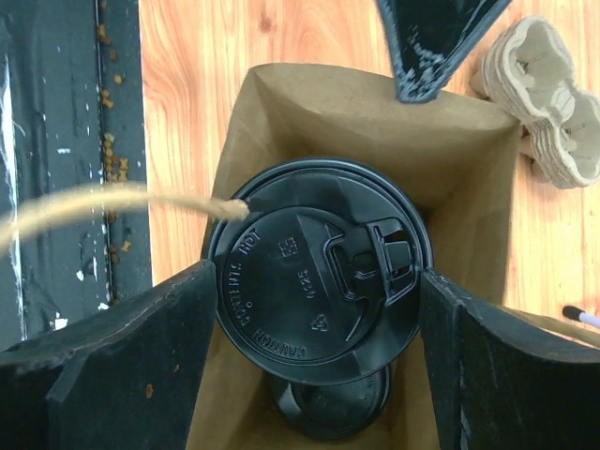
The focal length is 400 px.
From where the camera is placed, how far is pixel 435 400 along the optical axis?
0.383ft

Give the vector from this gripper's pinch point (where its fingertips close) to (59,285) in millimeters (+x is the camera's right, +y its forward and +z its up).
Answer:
(-205, 200, -33)

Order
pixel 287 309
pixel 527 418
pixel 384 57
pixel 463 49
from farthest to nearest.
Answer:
pixel 384 57 > pixel 287 309 > pixel 463 49 > pixel 527 418

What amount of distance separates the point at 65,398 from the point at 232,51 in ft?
1.248

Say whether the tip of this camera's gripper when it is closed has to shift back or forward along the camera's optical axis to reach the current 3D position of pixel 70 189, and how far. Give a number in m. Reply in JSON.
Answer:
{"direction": "forward", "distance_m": 0.202}

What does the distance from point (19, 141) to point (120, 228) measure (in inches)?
3.98

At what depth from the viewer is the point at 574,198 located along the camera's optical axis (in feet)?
1.821

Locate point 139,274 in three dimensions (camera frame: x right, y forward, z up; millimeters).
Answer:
(-144, 375, -44)

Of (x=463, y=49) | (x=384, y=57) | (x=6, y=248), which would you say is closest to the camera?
(x=463, y=49)

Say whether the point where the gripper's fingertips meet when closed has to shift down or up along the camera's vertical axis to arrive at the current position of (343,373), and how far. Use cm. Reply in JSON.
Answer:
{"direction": "down", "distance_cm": 3.7}

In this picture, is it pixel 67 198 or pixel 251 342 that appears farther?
pixel 67 198

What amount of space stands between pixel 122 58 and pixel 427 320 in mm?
369

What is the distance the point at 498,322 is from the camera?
8.5cm

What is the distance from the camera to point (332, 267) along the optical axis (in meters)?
0.143

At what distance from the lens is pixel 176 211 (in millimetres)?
378

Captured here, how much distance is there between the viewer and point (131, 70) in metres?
0.376

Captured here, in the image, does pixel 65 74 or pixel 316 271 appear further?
pixel 65 74

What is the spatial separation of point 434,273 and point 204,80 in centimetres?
32.5

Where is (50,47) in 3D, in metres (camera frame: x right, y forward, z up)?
(-0.204, 0.344, 0.146)

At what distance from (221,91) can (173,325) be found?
1.057ft

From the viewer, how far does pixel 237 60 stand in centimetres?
39.5

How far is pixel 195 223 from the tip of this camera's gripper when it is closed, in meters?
0.257

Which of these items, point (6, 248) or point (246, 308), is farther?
point (6, 248)

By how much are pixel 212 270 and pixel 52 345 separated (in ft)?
0.219

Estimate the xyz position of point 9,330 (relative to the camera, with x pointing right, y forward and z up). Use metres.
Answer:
(-0.229, 0.336, -0.084)

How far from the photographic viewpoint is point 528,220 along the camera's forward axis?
1.720ft

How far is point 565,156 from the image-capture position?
0.445 meters
